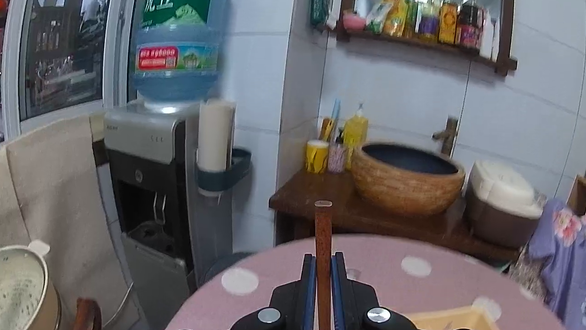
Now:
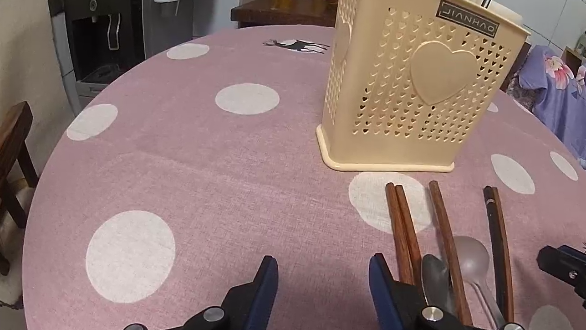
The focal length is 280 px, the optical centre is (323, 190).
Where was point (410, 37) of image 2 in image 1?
out of view
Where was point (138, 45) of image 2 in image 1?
[184, 229]
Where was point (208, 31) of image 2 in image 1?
[246, 212]
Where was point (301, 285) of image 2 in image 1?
out of view
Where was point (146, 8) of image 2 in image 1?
[191, 194]
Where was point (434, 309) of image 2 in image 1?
on the gripper
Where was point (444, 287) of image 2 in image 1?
out of view
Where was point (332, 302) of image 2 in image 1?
out of view
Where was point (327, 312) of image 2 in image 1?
out of view
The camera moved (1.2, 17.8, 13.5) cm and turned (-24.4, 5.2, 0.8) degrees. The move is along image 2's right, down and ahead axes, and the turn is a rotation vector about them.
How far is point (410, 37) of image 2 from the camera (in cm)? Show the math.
Match in image 1: out of view, so can't triangulate
Depth ≈ 14.8 cm
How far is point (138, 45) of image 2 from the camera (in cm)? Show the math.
Match in image 1: (184, 229)
Lens distortion: too large to triangulate
Depth ≈ 51.2 cm
